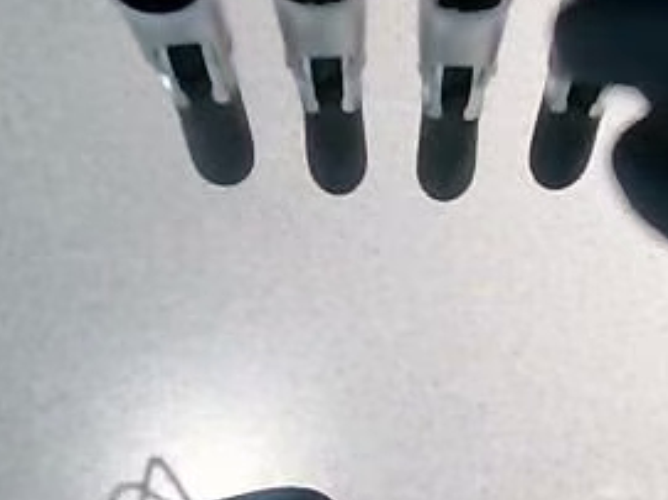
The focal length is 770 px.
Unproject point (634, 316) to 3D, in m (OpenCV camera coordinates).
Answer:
(0.184, 0.039, 0.459)

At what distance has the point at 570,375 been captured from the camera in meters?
0.439

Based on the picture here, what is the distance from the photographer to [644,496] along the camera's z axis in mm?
407

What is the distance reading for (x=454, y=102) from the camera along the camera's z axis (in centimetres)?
17.8

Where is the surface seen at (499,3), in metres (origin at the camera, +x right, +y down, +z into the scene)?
(0.024, -0.034, 0.118)

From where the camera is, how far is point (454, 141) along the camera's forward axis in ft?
0.632

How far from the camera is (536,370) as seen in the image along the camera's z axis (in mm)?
439

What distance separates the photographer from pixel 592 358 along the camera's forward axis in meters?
0.445

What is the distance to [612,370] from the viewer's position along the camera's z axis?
442 millimetres

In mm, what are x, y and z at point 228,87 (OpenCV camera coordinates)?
(-19, -30, 161)

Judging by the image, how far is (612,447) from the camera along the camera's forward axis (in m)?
0.420

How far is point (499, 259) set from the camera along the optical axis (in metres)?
0.471
